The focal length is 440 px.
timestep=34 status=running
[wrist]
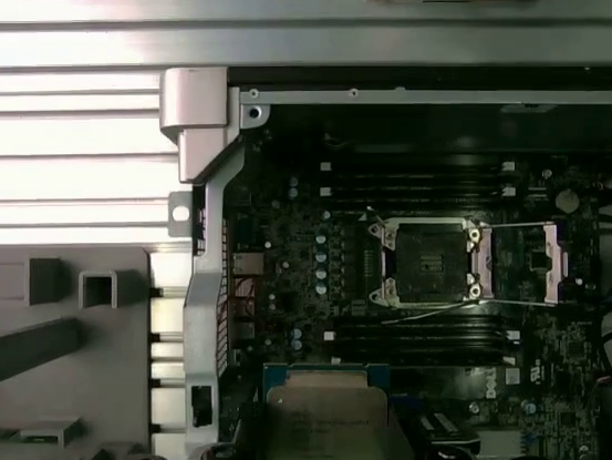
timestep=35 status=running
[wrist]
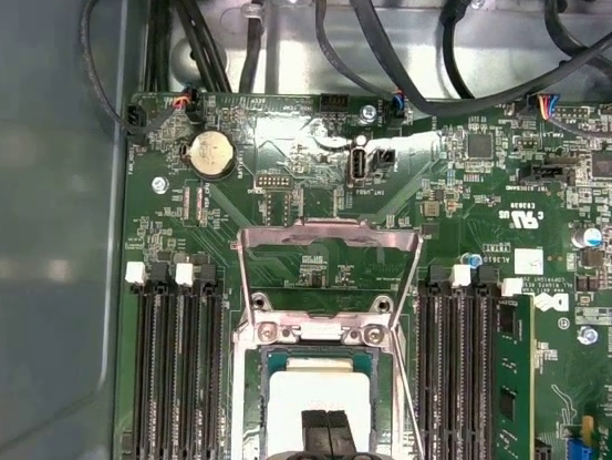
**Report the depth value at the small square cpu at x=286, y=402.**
approximately 18.3 cm

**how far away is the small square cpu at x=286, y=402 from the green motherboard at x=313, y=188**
approximately 9.4 cm

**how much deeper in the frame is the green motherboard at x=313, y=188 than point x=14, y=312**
approximately 7.4 cm

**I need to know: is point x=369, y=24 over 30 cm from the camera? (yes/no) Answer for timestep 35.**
no

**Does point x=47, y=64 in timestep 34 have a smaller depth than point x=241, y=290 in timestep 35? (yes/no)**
no

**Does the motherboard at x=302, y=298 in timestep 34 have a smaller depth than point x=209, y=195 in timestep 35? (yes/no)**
no

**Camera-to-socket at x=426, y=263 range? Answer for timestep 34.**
approximately 36.4 cm

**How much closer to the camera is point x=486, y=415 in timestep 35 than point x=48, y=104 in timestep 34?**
20.3 cm

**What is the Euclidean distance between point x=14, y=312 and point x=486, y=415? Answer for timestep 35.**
approximately 18.5 cm

